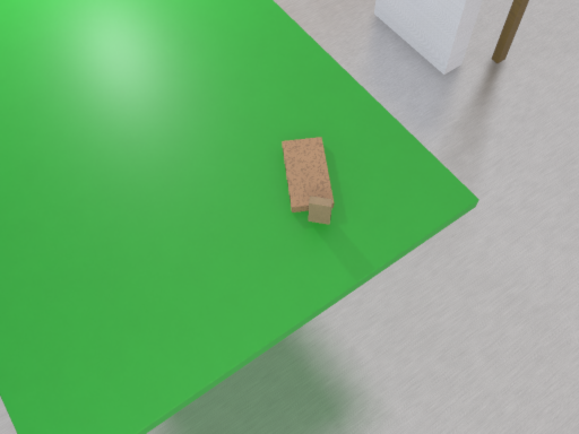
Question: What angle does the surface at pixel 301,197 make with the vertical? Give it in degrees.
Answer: 90

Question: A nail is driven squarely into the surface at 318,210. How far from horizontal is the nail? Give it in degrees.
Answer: 1

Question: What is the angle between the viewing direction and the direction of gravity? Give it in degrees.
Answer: 30

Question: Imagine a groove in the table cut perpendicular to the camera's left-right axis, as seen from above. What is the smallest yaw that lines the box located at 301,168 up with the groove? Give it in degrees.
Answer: 5

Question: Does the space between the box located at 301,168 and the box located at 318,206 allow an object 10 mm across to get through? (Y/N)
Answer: N.

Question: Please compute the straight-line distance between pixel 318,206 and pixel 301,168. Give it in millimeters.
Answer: 110

